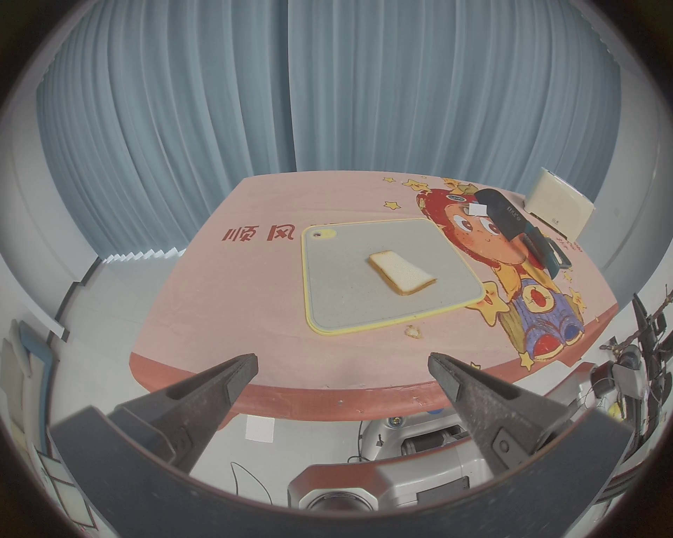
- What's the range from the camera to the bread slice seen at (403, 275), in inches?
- The bread slice seen at (403, 275) sits about 9.2 in away.
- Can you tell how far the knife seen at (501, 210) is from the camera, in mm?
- It's roughly 322 mm from the lens.
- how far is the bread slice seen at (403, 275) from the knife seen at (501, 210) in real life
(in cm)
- Roughly 33.7 cm.
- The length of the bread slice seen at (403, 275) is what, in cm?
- Best guess, 8.3 cm.
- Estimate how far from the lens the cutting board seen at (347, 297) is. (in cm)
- I'd say 22.5 cm.
